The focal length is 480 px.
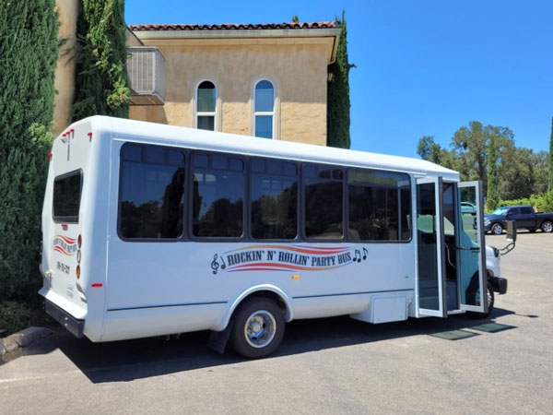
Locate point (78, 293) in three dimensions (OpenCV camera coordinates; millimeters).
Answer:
(-2030, 885, 4949)

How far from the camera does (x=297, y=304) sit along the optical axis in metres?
6.05

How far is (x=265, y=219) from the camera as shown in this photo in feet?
19.5

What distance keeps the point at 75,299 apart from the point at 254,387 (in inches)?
82.5

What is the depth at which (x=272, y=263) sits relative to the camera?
5.88 metres

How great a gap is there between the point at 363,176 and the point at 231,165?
6.86ft

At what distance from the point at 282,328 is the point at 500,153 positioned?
53.6 m

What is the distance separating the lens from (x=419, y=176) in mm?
7398

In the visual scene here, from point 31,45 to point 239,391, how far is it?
5.70 m

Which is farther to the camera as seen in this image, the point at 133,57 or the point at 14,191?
the point at 133,57

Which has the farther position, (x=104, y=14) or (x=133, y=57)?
(x=133, y=57)

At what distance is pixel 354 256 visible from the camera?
6.59 m

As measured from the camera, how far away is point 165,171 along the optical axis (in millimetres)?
5246

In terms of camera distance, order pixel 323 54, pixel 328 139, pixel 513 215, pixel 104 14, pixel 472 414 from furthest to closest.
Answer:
pixel 513 215 > pixel 328 139 > pixel 323 54 > pixel 104 14 > pixel 472 414

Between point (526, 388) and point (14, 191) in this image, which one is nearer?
point (526, 388)

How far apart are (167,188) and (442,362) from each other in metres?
3.86

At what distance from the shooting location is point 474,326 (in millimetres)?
7824

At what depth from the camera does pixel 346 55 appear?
16297 millimetres

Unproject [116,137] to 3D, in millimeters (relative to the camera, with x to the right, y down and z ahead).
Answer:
(-1646, -716, 4961)

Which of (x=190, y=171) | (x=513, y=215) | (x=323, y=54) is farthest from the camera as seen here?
(x=513, y=215)

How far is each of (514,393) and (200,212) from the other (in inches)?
148

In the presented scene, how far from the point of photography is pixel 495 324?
7973mm

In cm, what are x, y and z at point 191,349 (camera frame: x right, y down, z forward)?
(-110, 182, 621)
